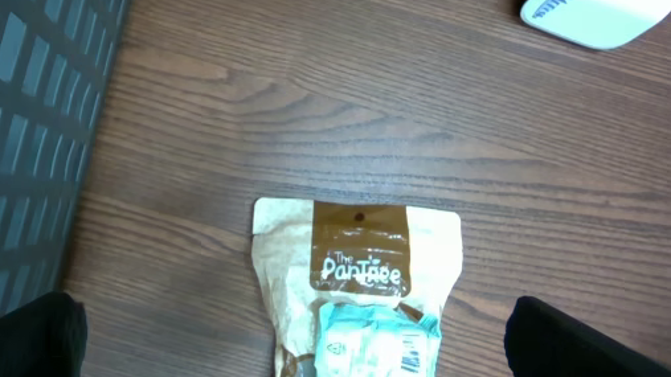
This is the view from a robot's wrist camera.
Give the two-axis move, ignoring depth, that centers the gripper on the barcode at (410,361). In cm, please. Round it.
Right 8 centimeters / down 16 centimeters.
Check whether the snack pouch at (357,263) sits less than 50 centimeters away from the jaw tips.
Yes.
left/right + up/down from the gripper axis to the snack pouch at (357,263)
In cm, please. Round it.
Right 5 centimeters / down 12 centimeters.
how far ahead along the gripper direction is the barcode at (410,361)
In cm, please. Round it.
12 centimeters.
